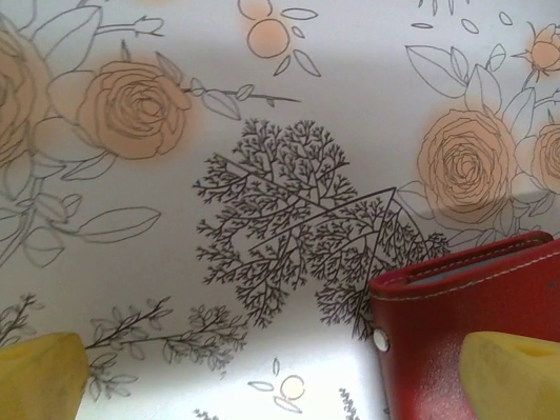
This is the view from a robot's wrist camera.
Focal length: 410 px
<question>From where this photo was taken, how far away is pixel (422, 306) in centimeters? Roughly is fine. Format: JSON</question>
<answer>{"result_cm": 11}</answer>
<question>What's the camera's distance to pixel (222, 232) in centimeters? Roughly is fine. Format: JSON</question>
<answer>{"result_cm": 11}</answer>
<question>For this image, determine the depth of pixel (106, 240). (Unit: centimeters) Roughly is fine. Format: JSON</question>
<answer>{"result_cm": 11}</answer>
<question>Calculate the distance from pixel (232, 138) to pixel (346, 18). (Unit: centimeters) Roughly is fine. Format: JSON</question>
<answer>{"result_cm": 5}</answer>
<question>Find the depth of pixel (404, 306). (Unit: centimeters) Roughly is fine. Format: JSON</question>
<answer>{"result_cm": 12}</answer>
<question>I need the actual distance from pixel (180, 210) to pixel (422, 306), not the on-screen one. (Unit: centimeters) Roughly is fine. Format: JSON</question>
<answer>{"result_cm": 7}</answer>
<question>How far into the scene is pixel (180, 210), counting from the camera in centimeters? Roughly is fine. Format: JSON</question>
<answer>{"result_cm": 11}</answer>
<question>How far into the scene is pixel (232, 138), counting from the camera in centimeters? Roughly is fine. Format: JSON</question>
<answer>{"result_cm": 11}</answer>
